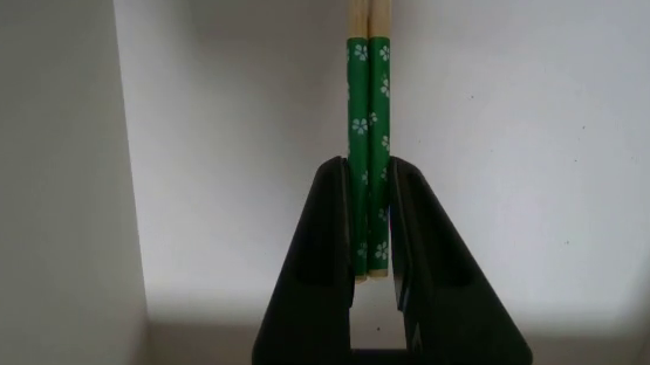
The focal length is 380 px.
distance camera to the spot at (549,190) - 21.1 centimetres
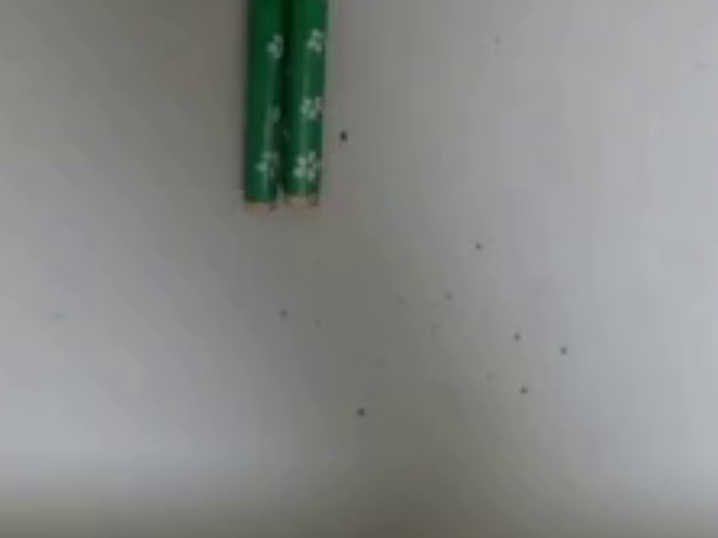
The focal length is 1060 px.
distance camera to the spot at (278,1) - 18.6 centimetres
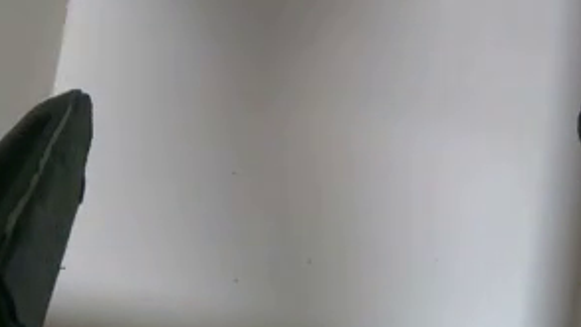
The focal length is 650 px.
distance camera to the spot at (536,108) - 38.9 centimetres
